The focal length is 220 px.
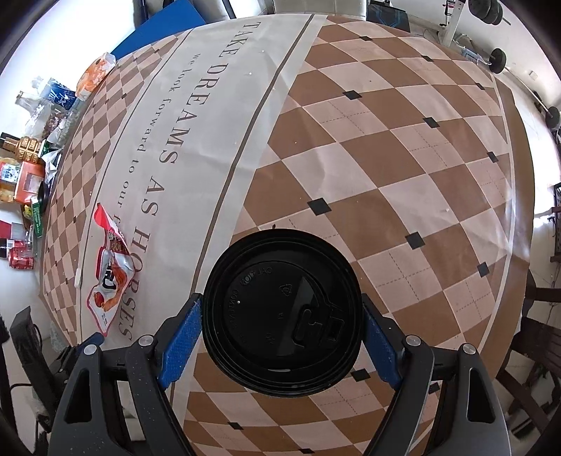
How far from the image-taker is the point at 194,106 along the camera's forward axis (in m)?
0.23

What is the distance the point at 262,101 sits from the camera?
0.21 meters

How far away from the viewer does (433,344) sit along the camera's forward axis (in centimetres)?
14.3

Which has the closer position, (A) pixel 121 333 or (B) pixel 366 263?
(B) pixel 366 263

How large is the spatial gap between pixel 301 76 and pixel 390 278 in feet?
0.77

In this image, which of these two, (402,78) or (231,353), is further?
(402,78)

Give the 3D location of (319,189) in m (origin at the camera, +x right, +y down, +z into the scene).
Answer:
(0.036, -0.043, 0.185)

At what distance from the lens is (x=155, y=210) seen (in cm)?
22.5

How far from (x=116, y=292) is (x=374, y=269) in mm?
292

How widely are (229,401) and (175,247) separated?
0.559 ft

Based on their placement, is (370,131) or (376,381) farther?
(370,131)

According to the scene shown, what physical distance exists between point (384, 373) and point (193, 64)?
42.3 cm

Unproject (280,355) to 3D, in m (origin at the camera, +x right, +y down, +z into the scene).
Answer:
(0.001, 0.067, 0.111)

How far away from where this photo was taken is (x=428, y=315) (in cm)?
14.8

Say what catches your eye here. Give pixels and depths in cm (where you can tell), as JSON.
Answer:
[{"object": "wooden chair", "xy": [540, 333]}, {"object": "black lid", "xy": [266, 280], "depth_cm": 11.7}]

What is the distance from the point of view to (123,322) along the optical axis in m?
0.23

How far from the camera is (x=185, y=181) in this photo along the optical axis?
218mm

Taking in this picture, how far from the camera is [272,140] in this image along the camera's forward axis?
199 mm
